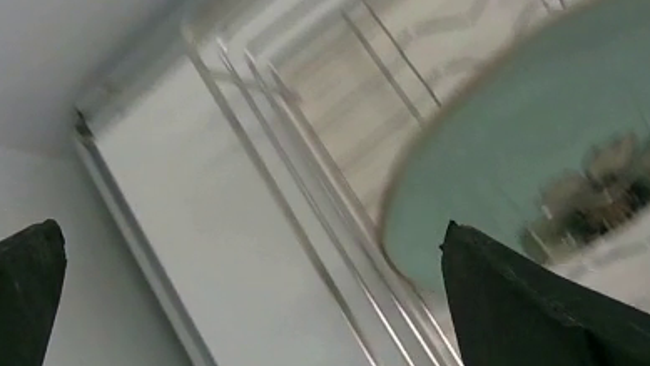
Tell me if the rack at column 325, row 89 is on the left or right side of the fingertips as seen in the image. Answer: right
Quick check: if the gripper pushes 20 centimeters straight ahead, do the fingertips go beyond the rack at column 325, row 89? Answer: nope
